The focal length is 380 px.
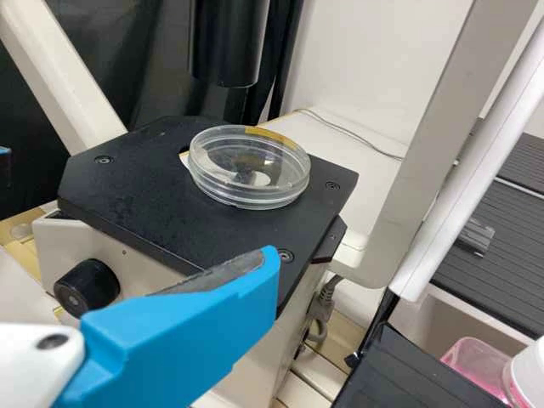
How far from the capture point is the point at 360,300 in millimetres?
454

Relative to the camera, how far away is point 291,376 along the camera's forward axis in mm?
365

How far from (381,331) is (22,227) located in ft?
1.51

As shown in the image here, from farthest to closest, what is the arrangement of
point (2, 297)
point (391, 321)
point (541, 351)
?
1. point (2, 297)
2. point (391, 321)
3. point (541, 351)

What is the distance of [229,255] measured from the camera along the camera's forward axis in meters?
0.23

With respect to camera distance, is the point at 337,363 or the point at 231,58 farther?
the point at 337,363

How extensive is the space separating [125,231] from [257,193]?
0.09 meters

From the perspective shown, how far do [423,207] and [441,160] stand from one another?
3.0 centimetres

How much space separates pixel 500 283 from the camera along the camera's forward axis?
0.907 ft

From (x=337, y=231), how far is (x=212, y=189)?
0.10 metres

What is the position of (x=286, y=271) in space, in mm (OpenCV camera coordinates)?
(9, 40, 226)

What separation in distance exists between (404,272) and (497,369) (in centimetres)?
7.8

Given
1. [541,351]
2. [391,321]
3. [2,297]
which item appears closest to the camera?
[541,351]

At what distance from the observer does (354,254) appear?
26.0 centimetres

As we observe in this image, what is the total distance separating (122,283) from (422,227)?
0.749 ft

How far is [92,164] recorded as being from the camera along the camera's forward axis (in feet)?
0.93

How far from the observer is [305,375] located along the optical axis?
0.37m

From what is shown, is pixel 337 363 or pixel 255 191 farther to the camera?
pixel 337 363

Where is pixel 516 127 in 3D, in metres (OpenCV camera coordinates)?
(0.129, -0.040, 0.203)

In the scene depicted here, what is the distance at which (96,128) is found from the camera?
33.0 cm

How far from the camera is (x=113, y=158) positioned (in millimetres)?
296

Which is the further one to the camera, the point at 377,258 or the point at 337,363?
the point at 337,363

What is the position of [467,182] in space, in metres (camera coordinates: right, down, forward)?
(0.111, -0.012, 0.218)
